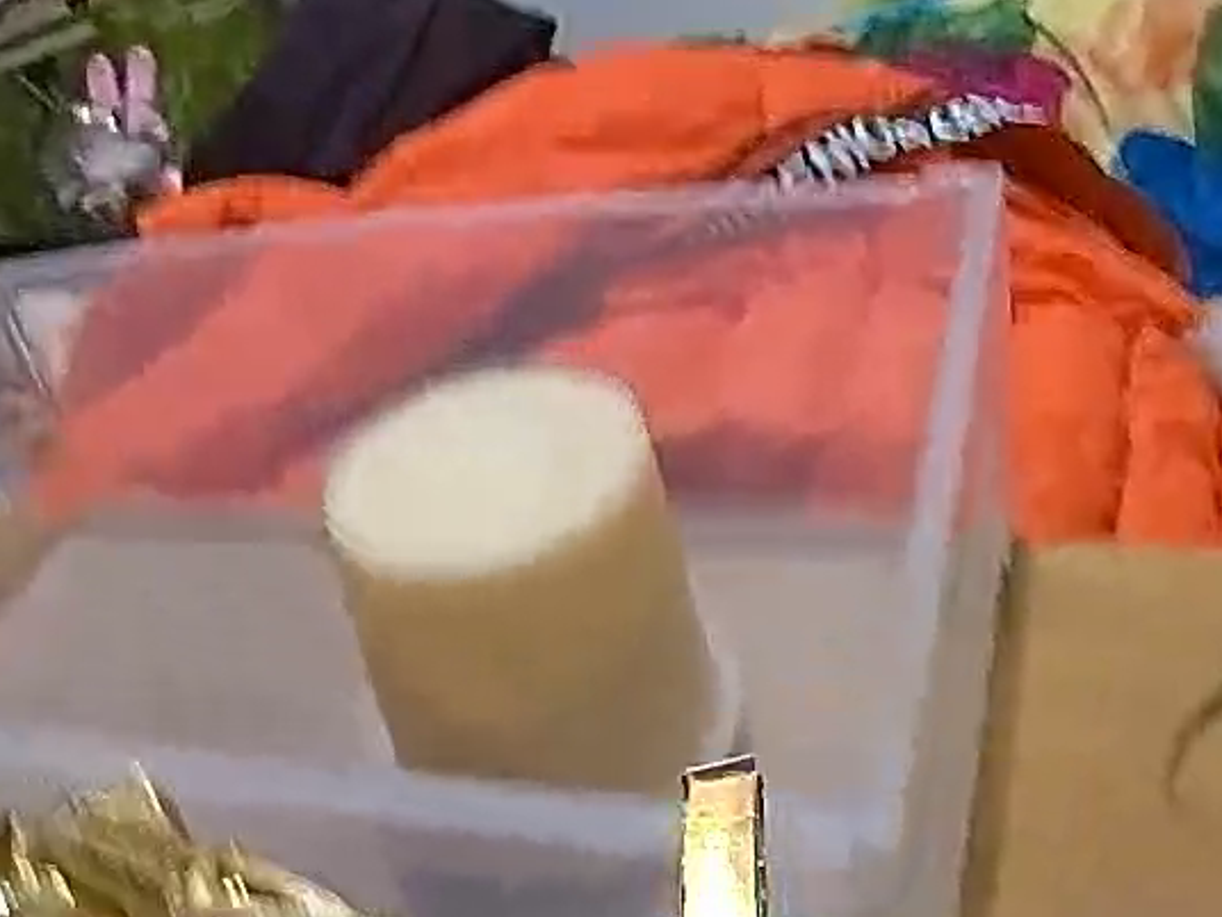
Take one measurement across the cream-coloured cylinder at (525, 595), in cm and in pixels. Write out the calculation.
Real span ≈ 5.2 cm
Endpoints: (359, 642), (682, 551)
Span in pixels = √((682 - 359)² + (642 - 551)²) = 336 px
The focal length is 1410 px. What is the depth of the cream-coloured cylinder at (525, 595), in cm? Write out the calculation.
Depth = focal length · real span / span in pixels = 1410 · 5.2 / 336 = 21.8 cm
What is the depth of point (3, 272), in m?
0.33
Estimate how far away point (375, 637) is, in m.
0.22
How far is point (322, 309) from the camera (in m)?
0.31
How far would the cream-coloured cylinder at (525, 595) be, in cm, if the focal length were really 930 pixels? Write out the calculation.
Depth = focal length · real span / span in pixels = 930 · 5.2 / 336 = 14.4 cm
